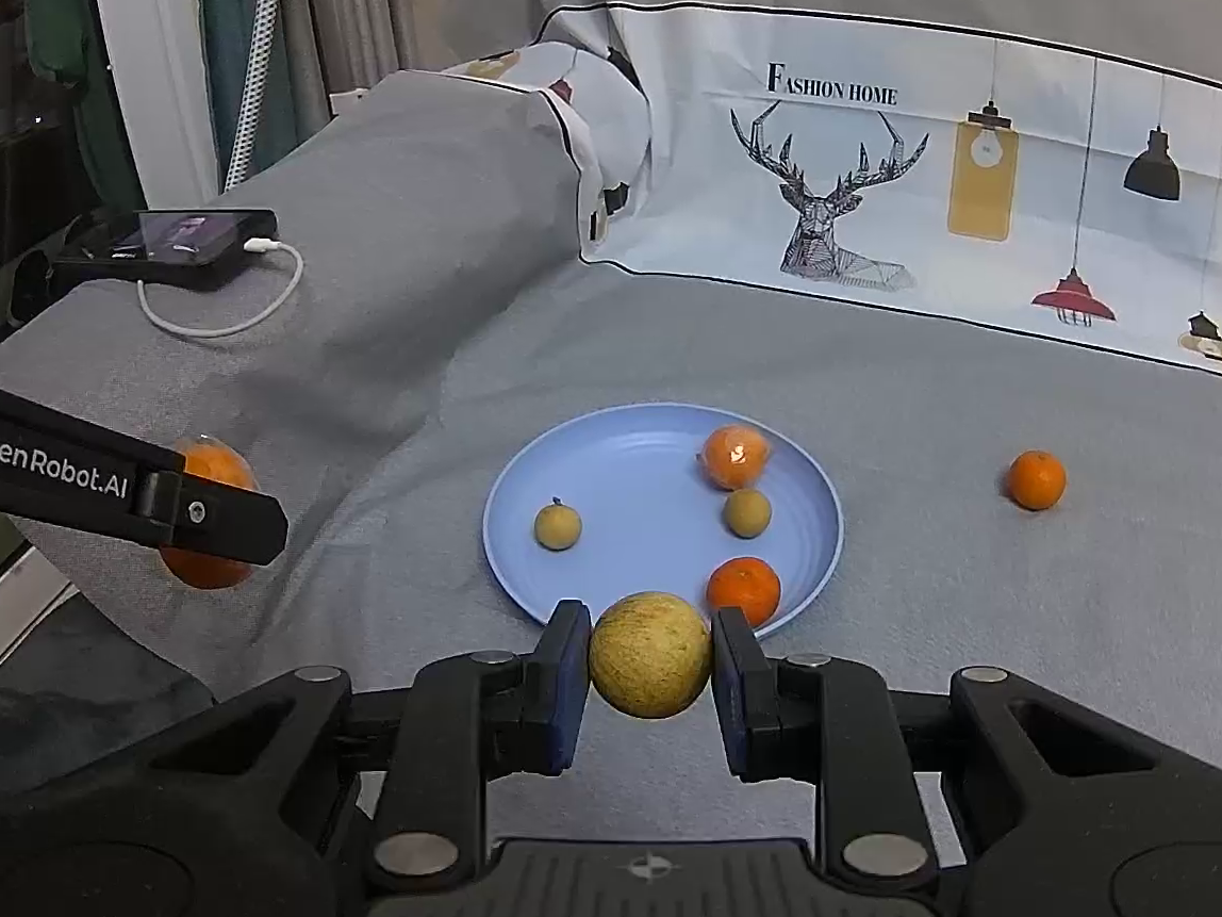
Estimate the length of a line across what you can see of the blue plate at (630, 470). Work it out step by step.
True span ≈ 20.2 cm
Edge pixels: (484, 507), (844, 522)
Span in pixels = √((844 − 484)² + (522 − 507)²) = 360 px
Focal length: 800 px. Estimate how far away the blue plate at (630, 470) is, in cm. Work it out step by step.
Depth = focal length × true span ÷ span in pixels = 800 × 20.2 ÷ 360 = 44.9 cm
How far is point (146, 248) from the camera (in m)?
0.402
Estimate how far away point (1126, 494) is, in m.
0.463
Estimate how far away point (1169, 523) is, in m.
0.440
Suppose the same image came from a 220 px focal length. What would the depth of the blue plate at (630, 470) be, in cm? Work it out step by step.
Depth = focal length × true span ÷ span in pixels = 220 × 20.2 ÷ 360 = 12.3 cm
